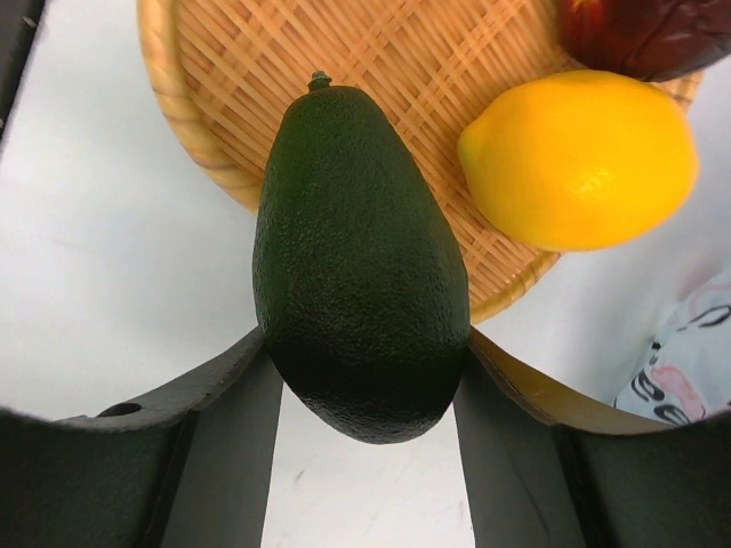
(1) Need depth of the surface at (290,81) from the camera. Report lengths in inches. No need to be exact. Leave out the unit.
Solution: 6
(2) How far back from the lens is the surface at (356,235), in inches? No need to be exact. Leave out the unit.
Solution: 4
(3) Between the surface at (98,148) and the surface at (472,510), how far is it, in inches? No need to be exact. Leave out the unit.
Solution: 6
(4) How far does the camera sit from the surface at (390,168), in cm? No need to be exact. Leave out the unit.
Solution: 11
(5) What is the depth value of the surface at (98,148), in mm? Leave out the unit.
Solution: 149
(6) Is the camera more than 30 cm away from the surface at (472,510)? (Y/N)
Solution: N
